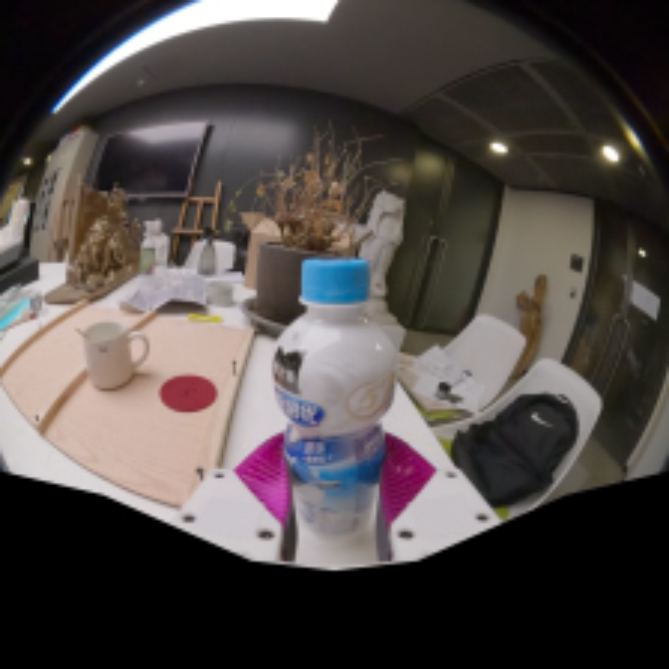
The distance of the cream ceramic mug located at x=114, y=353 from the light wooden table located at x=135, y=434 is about 12.4 cm.
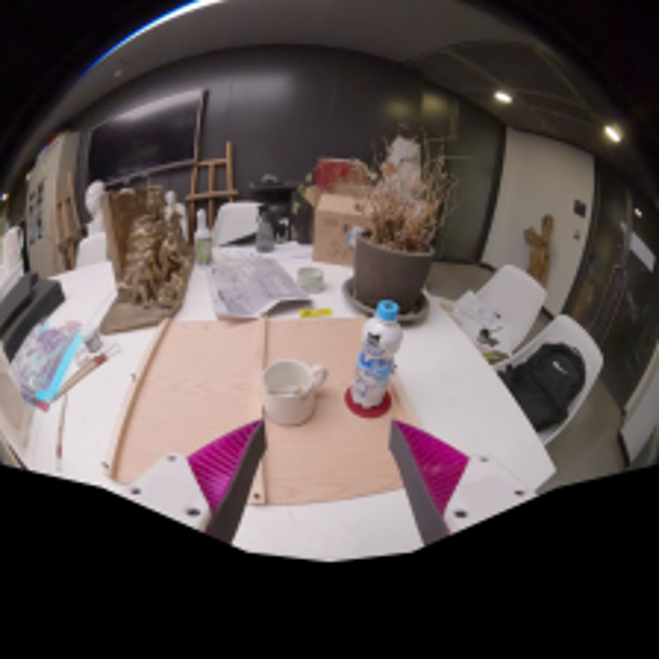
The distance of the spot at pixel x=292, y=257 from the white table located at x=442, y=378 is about 76.5 cm.
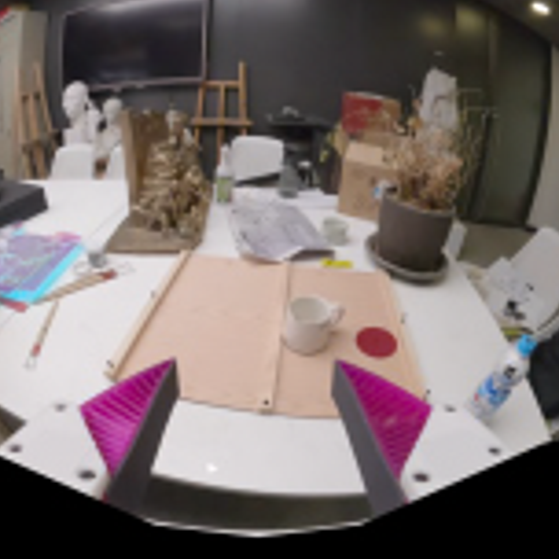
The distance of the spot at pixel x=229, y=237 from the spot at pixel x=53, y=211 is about 77.9 cm.
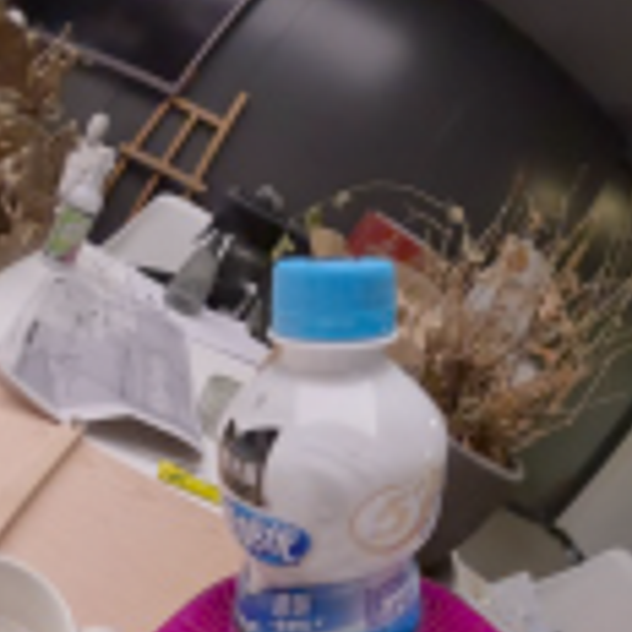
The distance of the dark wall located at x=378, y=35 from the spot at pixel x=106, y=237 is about 182.8 cm.
